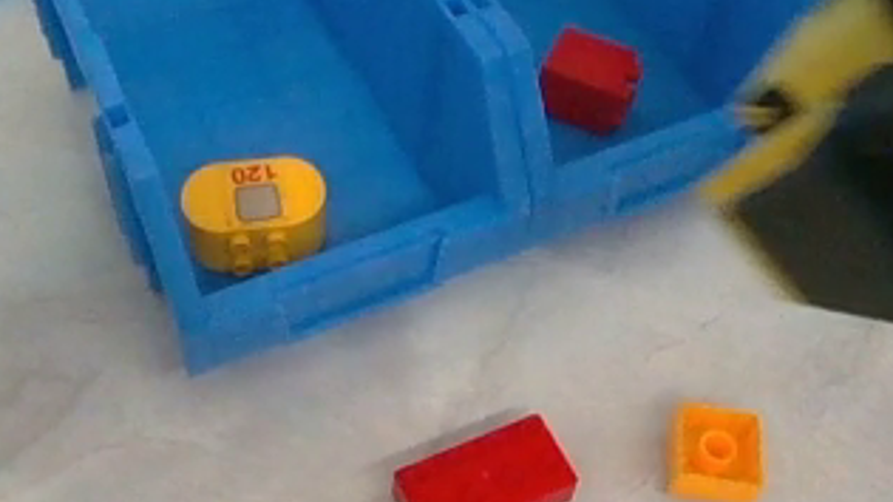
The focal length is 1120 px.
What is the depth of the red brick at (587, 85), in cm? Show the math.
True size ≈ 4.6 cm
Opposite edges: (573, 128), (604, 37)
Size in the image = √((604 - 573)² + (128 - 37)²) = 96 px
Distance from the camera = focal length × true size / size in the image = 1120 × 4.6 / 96 = 53.7 cm
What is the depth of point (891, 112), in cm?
23.0
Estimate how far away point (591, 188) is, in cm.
46.7
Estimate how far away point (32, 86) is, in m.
0.585
